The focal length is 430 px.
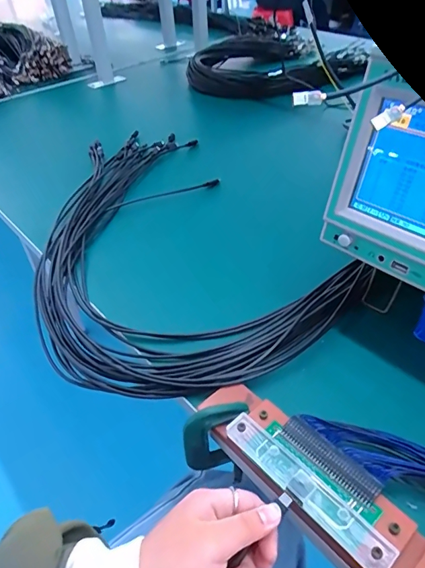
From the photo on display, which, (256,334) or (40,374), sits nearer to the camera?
(256,334)

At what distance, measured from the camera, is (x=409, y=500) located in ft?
1.046

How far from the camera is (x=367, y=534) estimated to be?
28.3 cm

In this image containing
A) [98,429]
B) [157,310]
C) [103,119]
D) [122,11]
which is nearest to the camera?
[157,310]

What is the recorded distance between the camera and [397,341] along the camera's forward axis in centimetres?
43.8

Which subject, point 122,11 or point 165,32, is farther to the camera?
point 122,11

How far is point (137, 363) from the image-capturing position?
16.79 inches

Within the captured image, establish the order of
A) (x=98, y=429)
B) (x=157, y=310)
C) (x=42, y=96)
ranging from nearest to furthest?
(x=157, y=310), (x=42, y=96), (x=98, y=429)

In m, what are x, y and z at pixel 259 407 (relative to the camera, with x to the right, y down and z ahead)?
(0.040, 0.105, 0.362)

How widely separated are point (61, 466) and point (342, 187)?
2.662 meters

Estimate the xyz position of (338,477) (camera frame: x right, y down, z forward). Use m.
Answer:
(0.093, 0.143, 0.316)

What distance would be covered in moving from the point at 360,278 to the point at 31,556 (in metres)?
0.388

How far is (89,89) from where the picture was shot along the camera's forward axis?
1.069m

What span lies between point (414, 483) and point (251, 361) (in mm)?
164

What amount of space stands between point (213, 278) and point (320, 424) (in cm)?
32.1

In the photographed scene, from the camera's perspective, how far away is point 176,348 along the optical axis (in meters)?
0.433

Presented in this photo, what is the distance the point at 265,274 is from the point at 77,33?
0.953m

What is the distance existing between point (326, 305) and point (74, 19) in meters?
1.108

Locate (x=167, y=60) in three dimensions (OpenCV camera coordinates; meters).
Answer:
(-0.126, -0.617, 1.182)

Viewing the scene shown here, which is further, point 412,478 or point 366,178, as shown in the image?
point 366,178

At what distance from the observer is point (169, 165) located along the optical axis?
73.8 centimetres

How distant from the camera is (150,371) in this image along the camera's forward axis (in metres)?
0.417

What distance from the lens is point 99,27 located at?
1021mm
